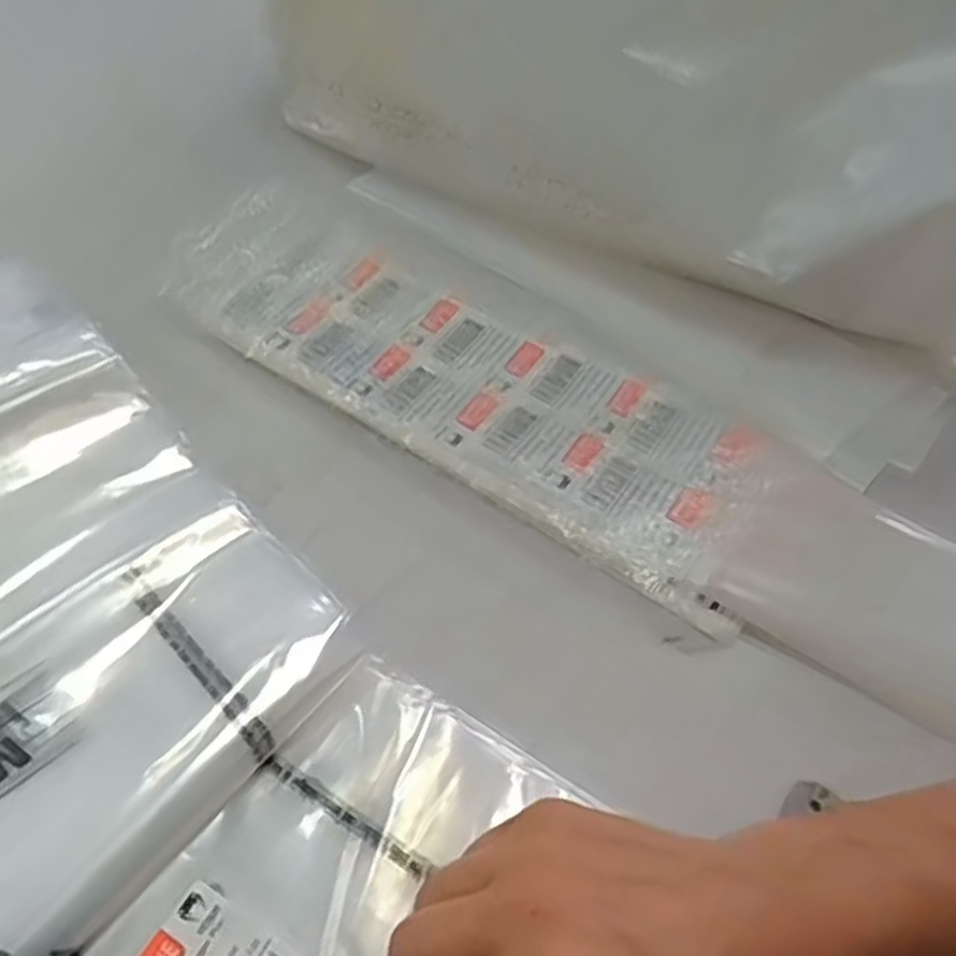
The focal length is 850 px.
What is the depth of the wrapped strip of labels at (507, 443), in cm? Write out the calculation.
Opposite edges: (171, 275), (742, 623)
Real size ~ 36.1 cm
Apparent size = sqrt((742 - 171)**2 + (623 - 275)**2) = 669 px
Depth = focal length * real size / apparent size = 850 * 36.1 / 669 = 45.9 cm
